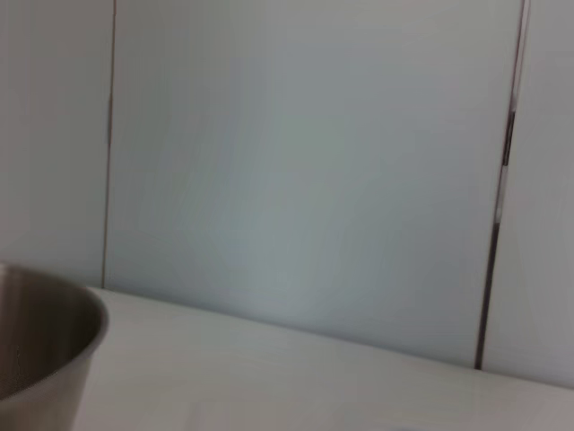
the spot at x=487, y=40 observed depth: 17 in
line length the spot at x=344, y=125 to the spot at x=442, y=119: 3 in
the spot at x=344, y=125 z distance from camera: 19 in
depth of the spot at x=355, y=97: 19 in
distance from the spot at x=289, y=85 to the spot at x=127, y=145: 8 in
depth reading for the spot at x=257, y=95: 21 in
the spot at x=442, y=119 camera distance: 18 in
